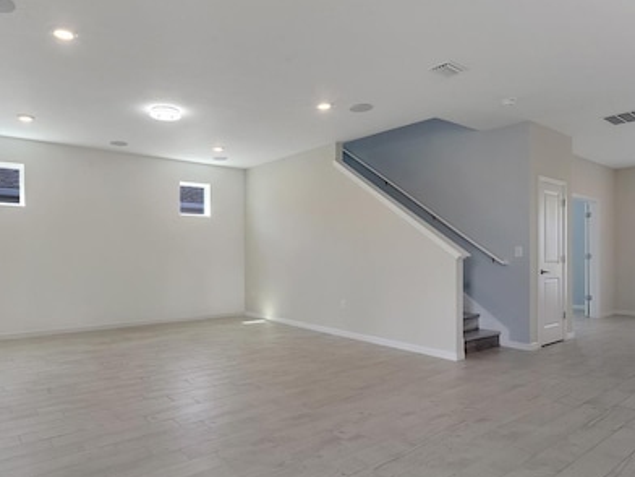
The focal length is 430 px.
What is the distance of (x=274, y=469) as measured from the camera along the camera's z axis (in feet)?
7.78

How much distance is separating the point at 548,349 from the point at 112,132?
6.24m

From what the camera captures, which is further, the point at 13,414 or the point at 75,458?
the point at 13,414

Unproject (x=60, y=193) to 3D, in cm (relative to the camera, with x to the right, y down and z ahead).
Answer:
(-386, -67, 592)

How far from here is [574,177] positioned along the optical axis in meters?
8.03

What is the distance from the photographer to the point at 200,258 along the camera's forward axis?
755 cm

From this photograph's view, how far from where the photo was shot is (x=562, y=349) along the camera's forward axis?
19.0ft

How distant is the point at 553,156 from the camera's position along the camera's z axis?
617cm

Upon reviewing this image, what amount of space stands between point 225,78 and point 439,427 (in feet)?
11.0

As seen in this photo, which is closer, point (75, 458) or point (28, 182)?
point (75, 458)

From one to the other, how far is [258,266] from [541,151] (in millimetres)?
4694

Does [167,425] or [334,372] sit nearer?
[167,425]

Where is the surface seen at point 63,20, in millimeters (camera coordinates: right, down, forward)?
(-1758, -1503, 2759)

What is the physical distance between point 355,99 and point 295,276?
3.36 meters

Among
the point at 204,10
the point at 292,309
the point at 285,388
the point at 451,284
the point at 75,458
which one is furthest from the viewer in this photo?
the point at 292,309

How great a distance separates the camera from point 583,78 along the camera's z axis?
4.35 metres

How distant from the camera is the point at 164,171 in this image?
7111 millimetres

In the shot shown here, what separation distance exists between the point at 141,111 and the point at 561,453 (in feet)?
15.7

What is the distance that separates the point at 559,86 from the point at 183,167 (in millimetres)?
5510

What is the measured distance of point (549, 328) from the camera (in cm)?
606

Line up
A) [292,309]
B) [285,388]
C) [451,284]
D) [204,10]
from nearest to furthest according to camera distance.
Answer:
[204,10] < [285,388] < [451,284] < [292,309]

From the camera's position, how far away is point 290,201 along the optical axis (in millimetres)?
7229

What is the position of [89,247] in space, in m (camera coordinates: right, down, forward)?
(-3.56, 0.14, 6.19)
